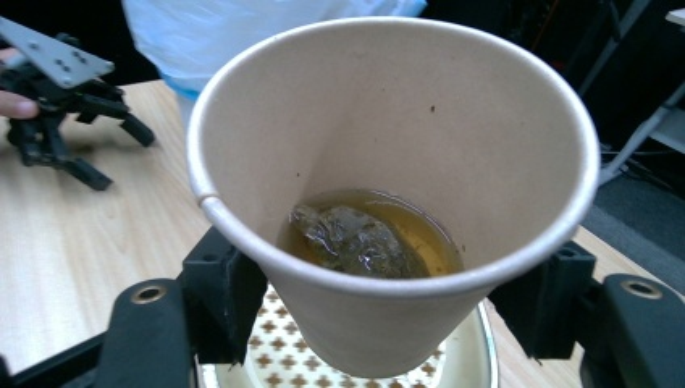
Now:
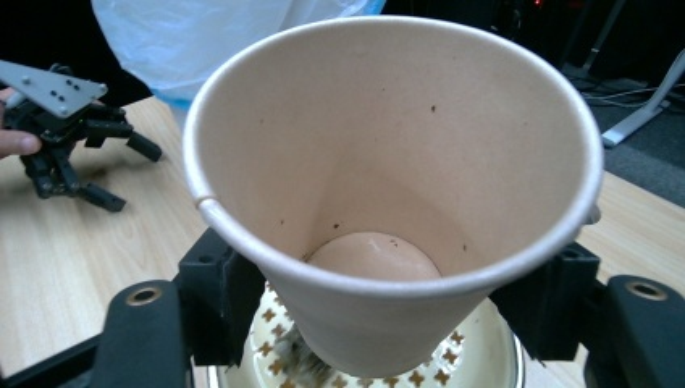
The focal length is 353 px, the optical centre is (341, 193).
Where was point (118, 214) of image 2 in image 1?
[102, 193]
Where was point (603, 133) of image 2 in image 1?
hidden
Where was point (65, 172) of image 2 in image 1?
[54, 142]
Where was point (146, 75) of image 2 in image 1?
[162, 61]
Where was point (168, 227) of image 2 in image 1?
[153, 213]
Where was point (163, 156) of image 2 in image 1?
[156, 142]
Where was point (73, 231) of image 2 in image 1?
[51, 204]
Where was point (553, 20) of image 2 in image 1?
hidden
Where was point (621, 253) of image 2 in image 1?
hidden
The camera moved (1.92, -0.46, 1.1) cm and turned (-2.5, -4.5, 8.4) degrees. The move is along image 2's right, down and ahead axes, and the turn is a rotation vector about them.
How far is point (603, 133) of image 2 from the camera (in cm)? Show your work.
Same point in image 1: hidden, so can't triangulate
Estimated depth ≈ 152.0 cm
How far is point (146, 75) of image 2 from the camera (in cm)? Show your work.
Same point in image 1: (162, 61)
Lens distortion: small
Without the rotation = (162, 61) rotated by (2.5, 4.5, -8.4) degrees = (175, 74)
Shift in x = 175 − 146 = 29 px
Pixels from centre = 175 − 341 = -166 px
Depth = (focal length × move right − pixels from centre × move ahead) ÷ shift = (353 × 1.92 − (-166) × 1.1) ÷ 29 = (677.76 − (-182.6)) ÷ 29 = 860.36 ÷ 29 = 29.7 cm
